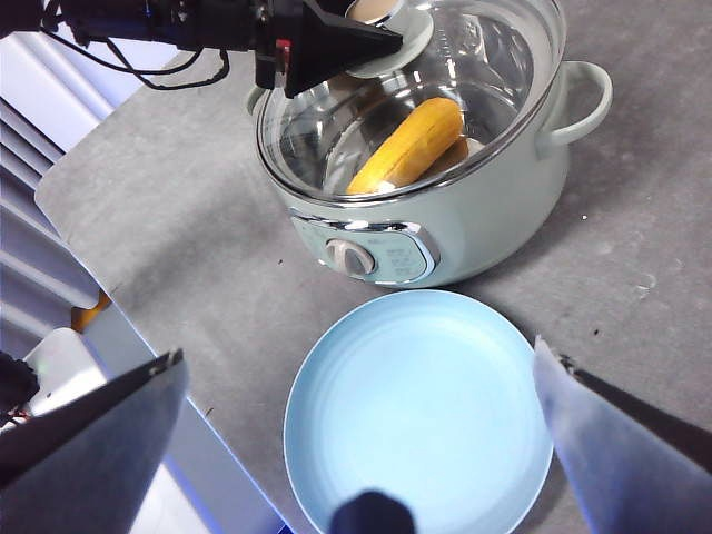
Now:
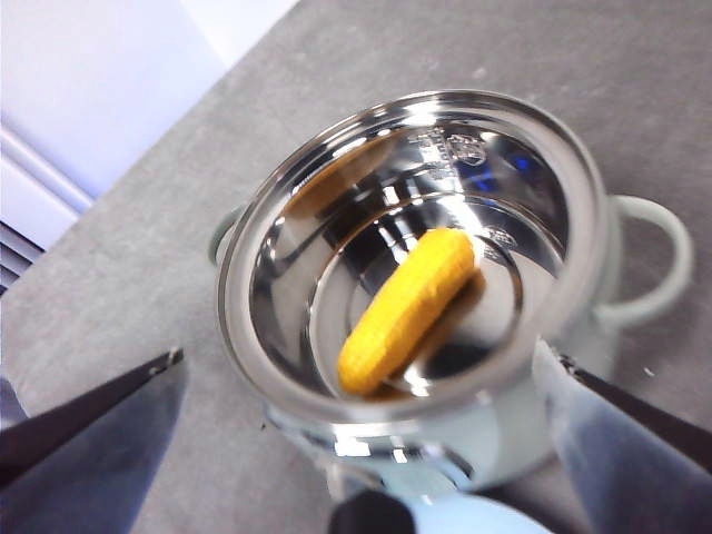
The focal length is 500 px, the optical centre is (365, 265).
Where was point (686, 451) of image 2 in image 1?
on the gripper
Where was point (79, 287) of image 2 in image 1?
[120, 162]
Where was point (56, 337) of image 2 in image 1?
[100, 200]
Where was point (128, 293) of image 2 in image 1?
[165, 166]
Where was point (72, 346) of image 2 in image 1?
[116, 206]
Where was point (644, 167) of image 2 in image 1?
[610, 71]
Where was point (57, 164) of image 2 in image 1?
[85, 73]
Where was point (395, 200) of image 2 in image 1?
[405, 84]
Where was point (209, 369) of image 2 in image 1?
[236, 223]
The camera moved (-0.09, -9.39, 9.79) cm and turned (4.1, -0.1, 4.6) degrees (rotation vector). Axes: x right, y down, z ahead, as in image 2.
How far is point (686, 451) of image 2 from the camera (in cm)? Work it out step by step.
Same point in image 1: it moves with the camera, so can't triangulate
Depth by eye ≈ 8.4 cm
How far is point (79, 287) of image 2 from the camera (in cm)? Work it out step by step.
Same point in image 1: (120, 162)
Lens distortion: small
Without the rotation = (120, 162) rotated by (-4.1, 0.1, -4.6) degrees = (118, 218)
Shift in y = 218 - 287 = -69 px
Pixels from centre = 218 - 265 = -47 px
Depth = (focal length * move down - pixels from centre * move ahead) / shift = (500 * (-9.39) - (-47) * 9.79) / (-69) = (-4695 - (-460.13)) / (-69) = -4234.87 / (-69) = 61.4 cm
